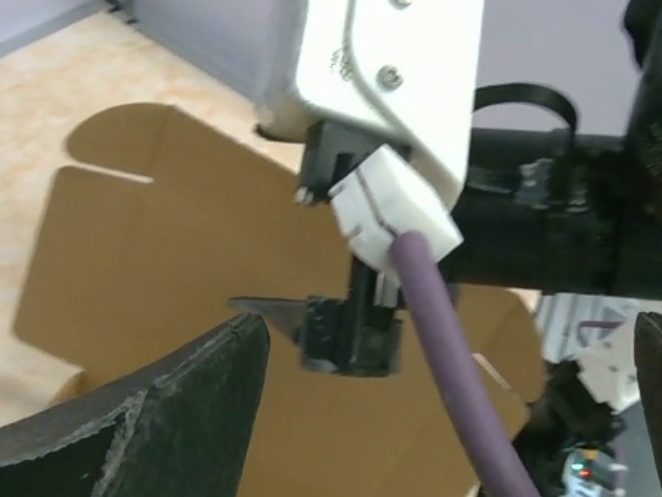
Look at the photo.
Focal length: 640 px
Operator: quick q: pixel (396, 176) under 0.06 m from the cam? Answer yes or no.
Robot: no
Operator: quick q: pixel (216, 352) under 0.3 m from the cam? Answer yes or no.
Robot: yes
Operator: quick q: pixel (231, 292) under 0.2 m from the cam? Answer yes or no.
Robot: no
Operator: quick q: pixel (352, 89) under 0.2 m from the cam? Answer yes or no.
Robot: yes
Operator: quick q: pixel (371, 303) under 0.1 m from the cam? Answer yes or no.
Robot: no
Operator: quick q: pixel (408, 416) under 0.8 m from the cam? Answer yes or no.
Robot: yes
